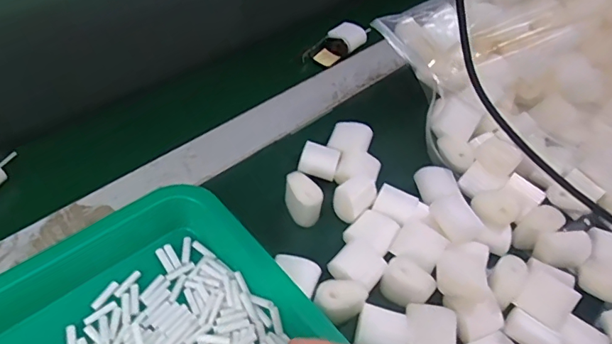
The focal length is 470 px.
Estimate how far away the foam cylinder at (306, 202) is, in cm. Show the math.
Opposite edges: (303, 173), (303, 227)
Actual size ≈ 4.5 cm
Size in pixels = 227 − 173 = 54 px
Distance from the camera = focal length × actual size ÷ size in pixels = 470 × 4.5 ÷ 54 = 39.2 cm
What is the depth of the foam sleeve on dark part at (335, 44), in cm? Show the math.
Opposite edges: (302, 62), (357, 24)
Actual size ≈ 8.2 cm
Size in pixels = √((357 − 302)² + (62 − 24)²) = 67 px
Distance from the camera = focal length × actual size ÷ size in pixels = 470 × 8.2 ÷ 67 = 57.5 cm
